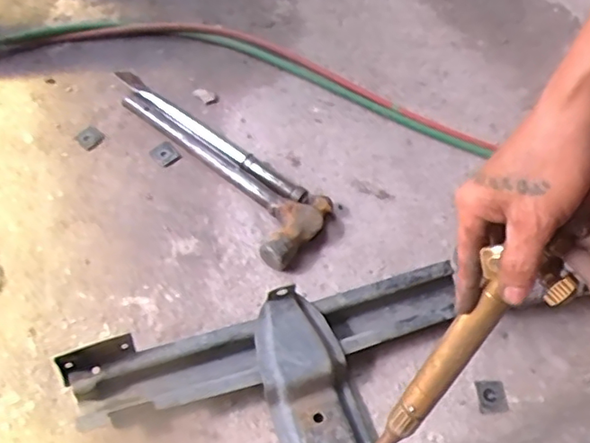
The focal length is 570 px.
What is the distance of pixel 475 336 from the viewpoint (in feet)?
1.40

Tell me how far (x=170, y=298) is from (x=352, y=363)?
231 millimetres

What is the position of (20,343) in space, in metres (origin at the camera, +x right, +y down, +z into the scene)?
(-0.315, 0.140, 0.660)

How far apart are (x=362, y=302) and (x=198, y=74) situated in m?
0.46

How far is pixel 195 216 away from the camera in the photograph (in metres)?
0.77

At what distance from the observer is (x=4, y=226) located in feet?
2.41

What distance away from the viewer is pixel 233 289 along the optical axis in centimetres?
70.8

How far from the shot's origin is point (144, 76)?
88.7 centimetres

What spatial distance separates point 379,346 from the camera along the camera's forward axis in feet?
2.16

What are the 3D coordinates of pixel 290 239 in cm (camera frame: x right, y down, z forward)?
(-0.6, 2.2, 71.6)

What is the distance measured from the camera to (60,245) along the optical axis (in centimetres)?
72.9

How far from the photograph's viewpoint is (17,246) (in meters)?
0.72

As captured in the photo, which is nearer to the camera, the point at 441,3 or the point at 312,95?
the point at 312,95

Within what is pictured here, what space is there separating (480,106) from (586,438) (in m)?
0.50

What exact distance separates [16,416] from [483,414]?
0.52m

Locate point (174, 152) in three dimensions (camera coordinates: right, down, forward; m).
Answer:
(-0.169, -0.096, 0.801)

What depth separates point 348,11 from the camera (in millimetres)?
1000

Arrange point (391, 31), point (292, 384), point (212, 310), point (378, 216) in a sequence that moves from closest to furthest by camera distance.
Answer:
point (292, 384), point (212, 310), point (378, 216), point (391, 31)

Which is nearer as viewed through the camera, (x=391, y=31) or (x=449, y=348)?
(x=449, y=348)

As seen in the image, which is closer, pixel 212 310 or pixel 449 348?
pixel 449 348

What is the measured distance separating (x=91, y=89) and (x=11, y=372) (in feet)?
1.45

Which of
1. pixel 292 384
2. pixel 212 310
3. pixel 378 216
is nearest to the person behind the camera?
pixel 292 384

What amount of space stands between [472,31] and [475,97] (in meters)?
0.16
